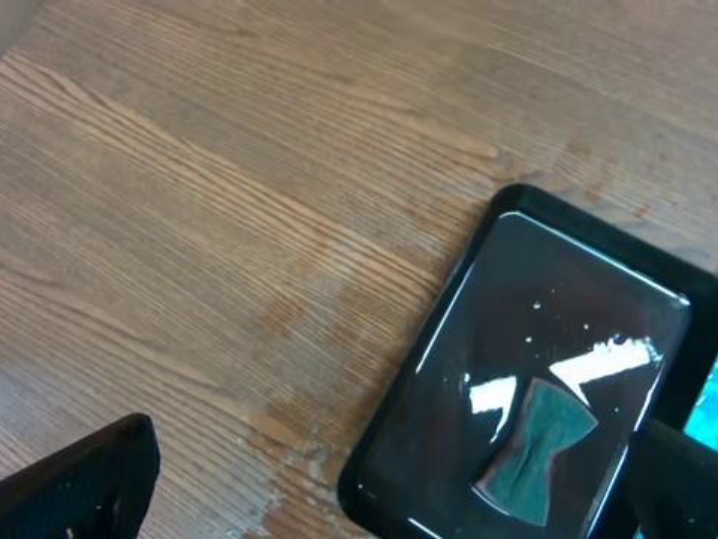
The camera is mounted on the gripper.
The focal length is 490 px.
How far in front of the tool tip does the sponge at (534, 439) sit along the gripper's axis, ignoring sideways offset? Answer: Roughly 20.0 cm ahead of the tips.
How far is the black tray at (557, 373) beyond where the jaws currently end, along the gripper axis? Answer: Roughly 22.9 cm.
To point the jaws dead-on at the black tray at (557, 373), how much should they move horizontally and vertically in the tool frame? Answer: To line the gripper up with the black tray at (557, 373) in its own frame, it should move 12.5 cm to the right and 16.2 cm down.
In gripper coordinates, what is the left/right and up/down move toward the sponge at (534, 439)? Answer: The sideways and vertical offset from the gripper's axis to the sponge at (534, 439) is 10.6 cm to the right and 20.1 cm down.
